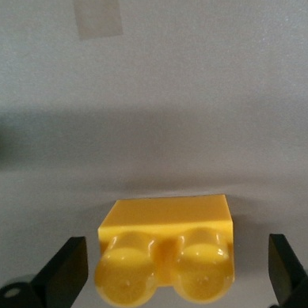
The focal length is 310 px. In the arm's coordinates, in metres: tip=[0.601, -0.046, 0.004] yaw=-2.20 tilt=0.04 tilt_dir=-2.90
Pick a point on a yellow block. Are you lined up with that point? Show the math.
Yellow block: at (166, 258)
Spot straight below the gripper: (179, 241)
Error right in the image ≈ -0.005 m
Error up in the image ≈ 0.005 m (measured in the arm's xy plane; from this camera angle, the point appears below the landing spot)
Image right, in the arm's axes = (cos(yaw), sin(yaw)) = (cos(-2.20), sin(-2.20)) = (-0.589, -0.808)
Image up, in the arm's axes = (-sin(yaw), cos(yaw)) = (0.808, -0.589)
Move = error right * image right + error up * image up = -0.005 * (-0.589, -0.808) + 0.005 * (0.808, -0.589) = (0.007, 0.001) m
Target = tip + move = (0.601, -0.046) + (0.007, 0.001) = (0.608, -0.045) m
Distance to move = sqrt(0.007^2 + 0.001^2) = 0.007 m
Lined up (within 0.02 m)? 0.007 < 0.02, so yes
